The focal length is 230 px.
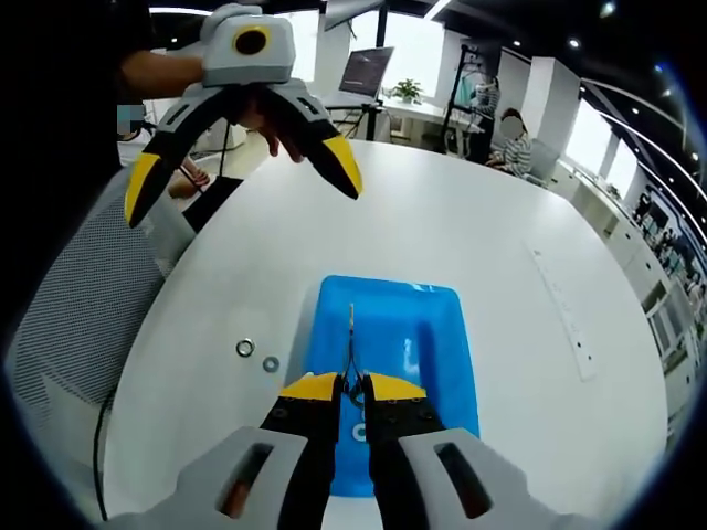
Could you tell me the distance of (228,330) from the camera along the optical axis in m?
0.21

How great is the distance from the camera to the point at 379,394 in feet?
0.28

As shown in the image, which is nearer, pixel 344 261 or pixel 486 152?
pixel 344 261

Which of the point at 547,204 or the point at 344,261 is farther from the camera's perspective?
the point at 547,204

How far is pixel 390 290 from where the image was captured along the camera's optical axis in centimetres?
20.5

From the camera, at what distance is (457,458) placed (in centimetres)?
4.5

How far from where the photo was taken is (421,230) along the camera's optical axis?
0.35 metres

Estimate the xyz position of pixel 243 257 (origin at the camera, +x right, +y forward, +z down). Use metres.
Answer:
(-0.144, 0.278, -0.016)

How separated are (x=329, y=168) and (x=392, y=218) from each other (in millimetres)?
231

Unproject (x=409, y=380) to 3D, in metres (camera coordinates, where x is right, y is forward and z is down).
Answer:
(0.049, 0.191, 0.100)

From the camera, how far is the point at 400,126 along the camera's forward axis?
2.96 metres

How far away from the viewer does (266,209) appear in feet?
1.18

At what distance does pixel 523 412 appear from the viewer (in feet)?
0.53

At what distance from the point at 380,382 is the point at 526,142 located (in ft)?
7.22

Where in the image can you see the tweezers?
(350, 352)

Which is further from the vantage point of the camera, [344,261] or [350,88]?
[350,88]

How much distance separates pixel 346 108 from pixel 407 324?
739 millimetres

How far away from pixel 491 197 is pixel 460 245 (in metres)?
0.28
